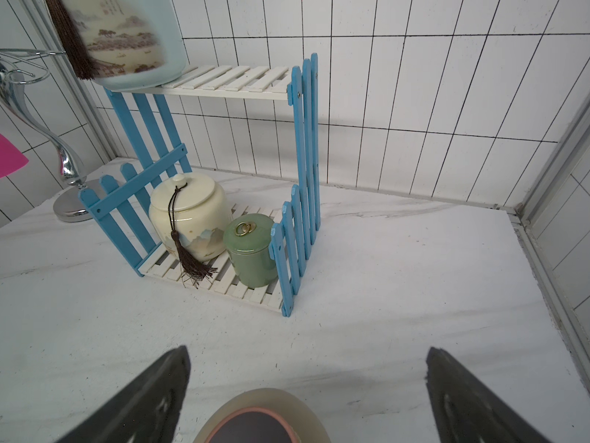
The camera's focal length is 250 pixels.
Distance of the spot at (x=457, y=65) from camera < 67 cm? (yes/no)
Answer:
Yes.
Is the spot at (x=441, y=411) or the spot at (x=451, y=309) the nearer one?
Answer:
The spot at (x=441, y=411).
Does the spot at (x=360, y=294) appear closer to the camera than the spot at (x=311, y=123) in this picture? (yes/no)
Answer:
No.
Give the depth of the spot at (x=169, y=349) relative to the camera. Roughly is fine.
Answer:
37 cm.
